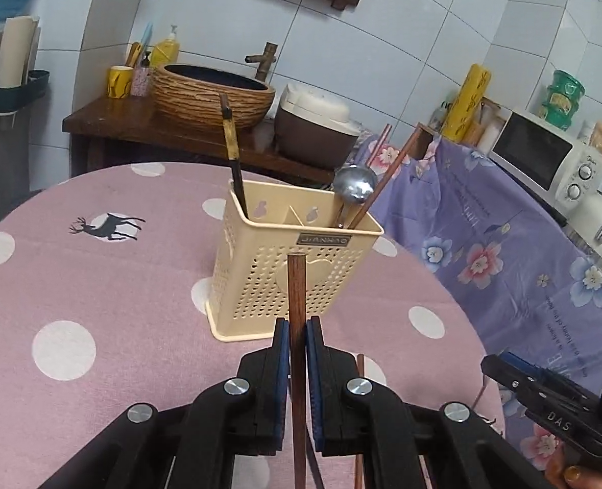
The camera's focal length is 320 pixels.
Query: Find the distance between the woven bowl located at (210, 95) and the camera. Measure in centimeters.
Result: 70.6 centimeters
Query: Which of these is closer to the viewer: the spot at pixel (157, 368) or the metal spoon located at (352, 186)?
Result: The spot at pixel (157, 368)
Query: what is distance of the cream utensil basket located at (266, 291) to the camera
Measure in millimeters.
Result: 288 millimeters
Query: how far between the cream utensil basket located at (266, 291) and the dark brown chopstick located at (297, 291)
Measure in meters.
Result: 0.171 meters
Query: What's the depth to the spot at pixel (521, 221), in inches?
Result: 29.8 inches
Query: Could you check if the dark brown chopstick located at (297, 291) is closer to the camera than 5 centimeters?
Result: No
